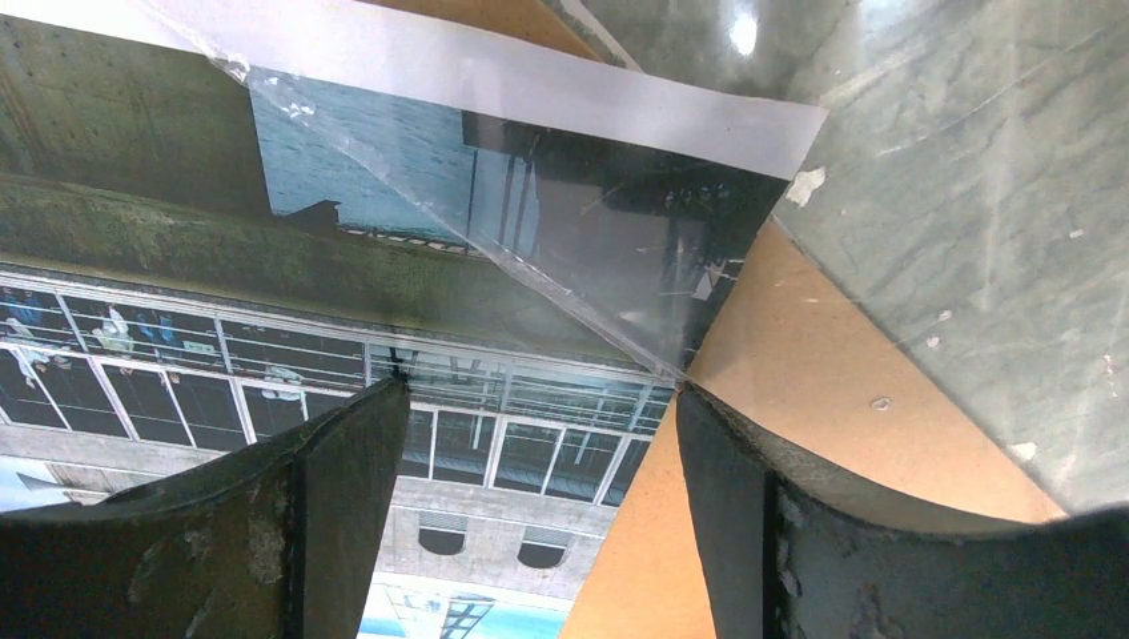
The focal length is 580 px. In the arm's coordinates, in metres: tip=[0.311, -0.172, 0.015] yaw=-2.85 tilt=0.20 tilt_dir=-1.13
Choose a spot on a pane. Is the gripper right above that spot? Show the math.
Pane: at (463, 435)
Going straight down, the gripper lands at: (539, 386)
Gap right in the image ≈ -0.023 m
Gap up in the image ≈ -0.022 m
Image right, in the arm's axes = (cos(yaw), sin(yaw)) = (cos(-2.85), sin(-2.85)) = (-0.958, -0.287)
Image up, in the arm's axes = (-sin(yaw), cos(yaw)) = (0.287, -0.958)
Move = gap right · image right + gap up · image up = -0.023 · (-0.958, -0.287) + (-0.022) · (0.287, -0.958) = (0.016, 0.028) m
Goal = tip + move = (0.311, -0.172) + (0.016, 0.028) = (0.327, -0.144) m
Length of the move = √(0.016² + 0.028²) = 0.032 m
Lined up (within 0.02 m)? 0.032 ≥ 0.02, so no
